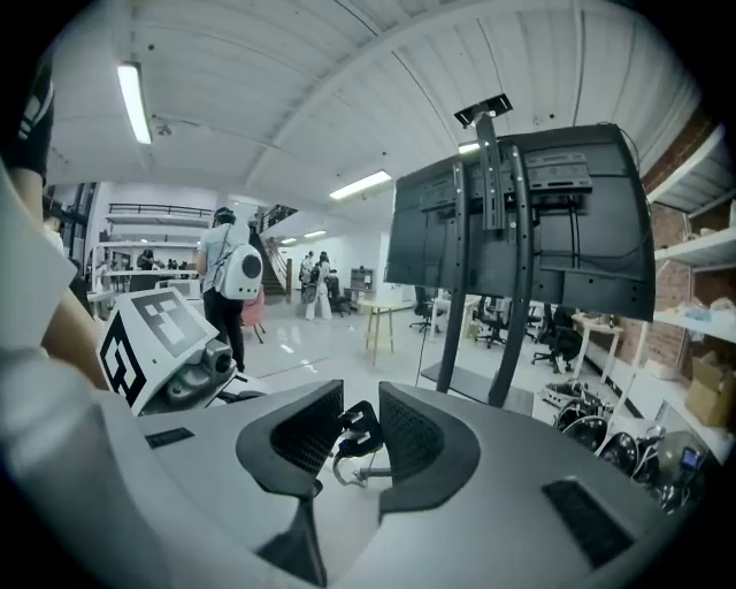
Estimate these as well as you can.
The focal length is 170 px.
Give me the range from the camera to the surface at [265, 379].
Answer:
1.508 m
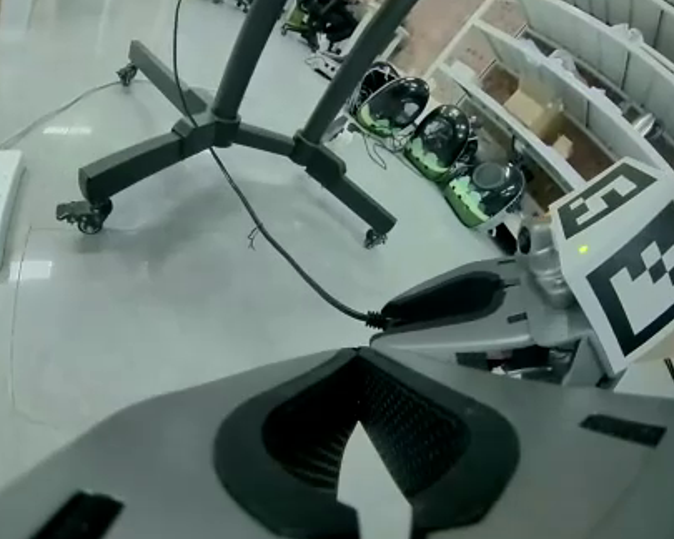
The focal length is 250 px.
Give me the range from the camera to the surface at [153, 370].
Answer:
0.281 m
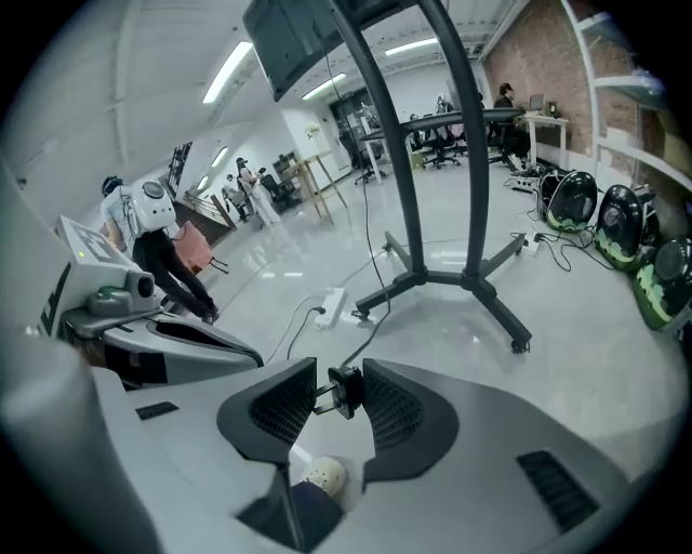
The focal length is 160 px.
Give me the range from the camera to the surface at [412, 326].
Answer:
0.594 m
